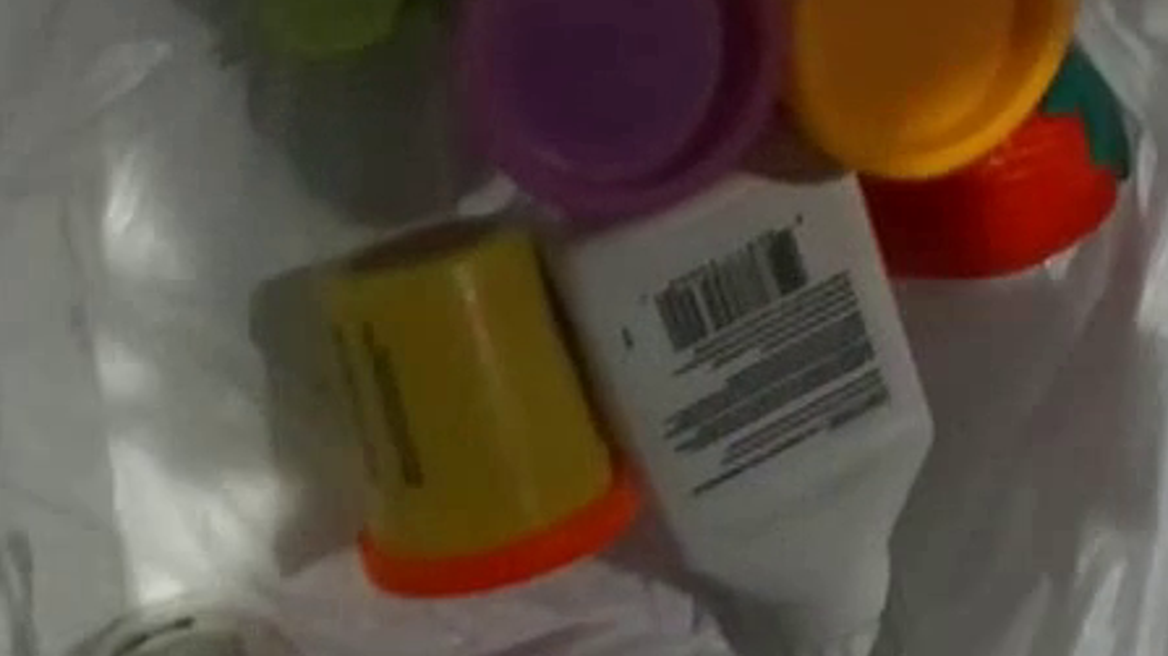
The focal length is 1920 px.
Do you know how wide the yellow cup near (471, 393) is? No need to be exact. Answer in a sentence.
Width-wise, the yellow cup near (471, 393) comes in at 4 centimetres.

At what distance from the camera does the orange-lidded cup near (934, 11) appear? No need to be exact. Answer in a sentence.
Looking through the camera, the orange-lidded cup near (934, 11) is about 30 centimetres away.

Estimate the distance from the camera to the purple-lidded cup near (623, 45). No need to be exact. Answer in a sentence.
The estimated depth of the purple-lidded cup near (623, 45) from the camera is 29 centimetres.

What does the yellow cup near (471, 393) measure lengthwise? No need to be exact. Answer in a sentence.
Judging from the image, the yellow cup near (471, 393) is about 6 centimetres long.

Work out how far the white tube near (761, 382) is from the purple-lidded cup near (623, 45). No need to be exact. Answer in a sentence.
As the crow flies, the white tube to the purple-lidded cup near (623, 45) is 7 centimetres.

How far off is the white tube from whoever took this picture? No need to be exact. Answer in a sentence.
The picture puts the white tube at a depth of 34 centimetres.

